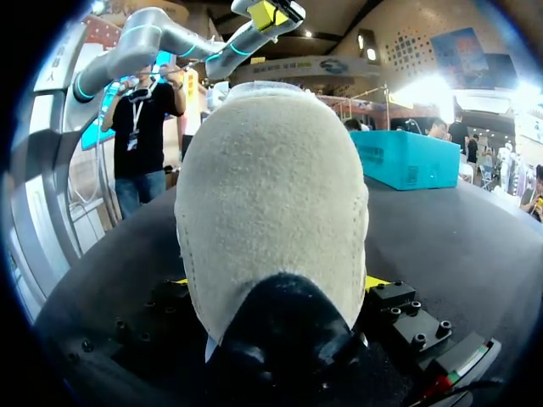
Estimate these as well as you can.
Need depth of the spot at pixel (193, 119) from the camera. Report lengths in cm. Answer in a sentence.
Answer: In camera coordinates, the spot at pixel (193, 119) has a depth of 413.1 cm.
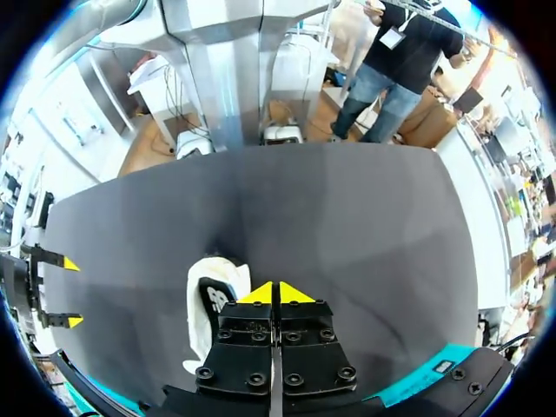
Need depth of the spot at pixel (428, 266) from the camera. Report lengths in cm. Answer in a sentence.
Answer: In camera coordinates, the spot at pixel (428, 266) has a depth of 33.0 cm.
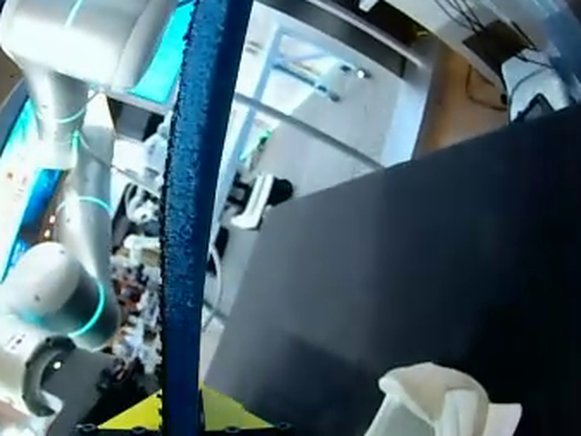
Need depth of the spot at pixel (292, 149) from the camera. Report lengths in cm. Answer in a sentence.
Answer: In camera coordinates, the spot at pixel (292, 149) has a depth of 378.8 cm.
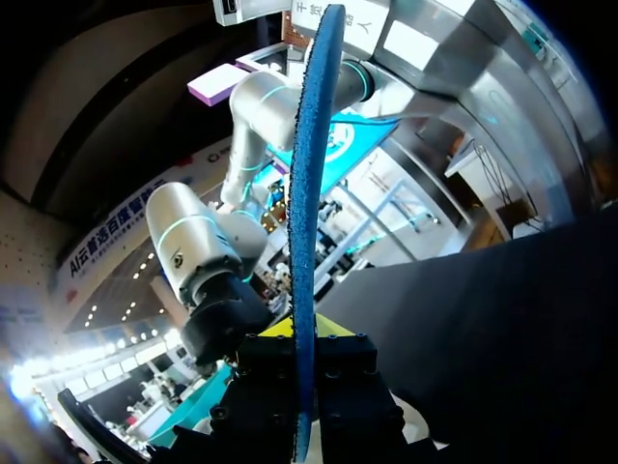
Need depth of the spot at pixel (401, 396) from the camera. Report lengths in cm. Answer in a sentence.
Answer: In camera coordinates, the spot at pixel (401, 396) has a depth of 17.3 cm.
